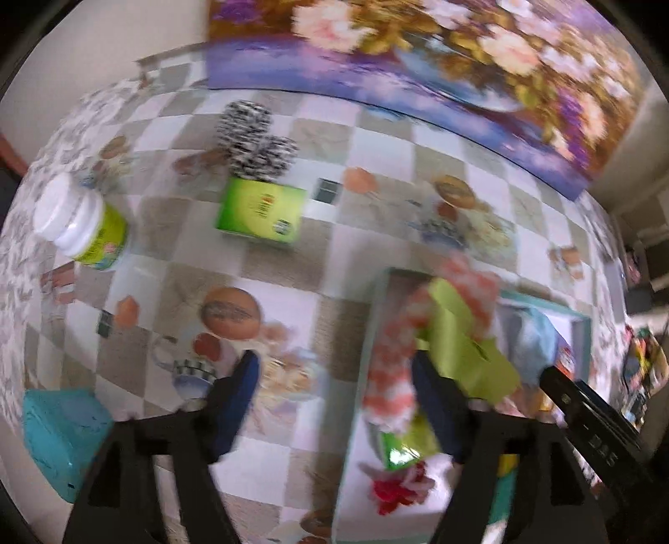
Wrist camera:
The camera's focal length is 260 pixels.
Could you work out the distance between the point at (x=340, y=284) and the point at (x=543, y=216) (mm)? About 293mm.
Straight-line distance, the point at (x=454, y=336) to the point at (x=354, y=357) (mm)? About 79mm.
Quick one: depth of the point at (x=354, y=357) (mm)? The camera is 189mm from the point at (x=354, y=357).
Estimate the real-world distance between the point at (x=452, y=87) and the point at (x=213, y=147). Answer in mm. ~278mm
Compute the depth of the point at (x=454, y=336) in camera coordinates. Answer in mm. It's roughly 137mm from the lens.
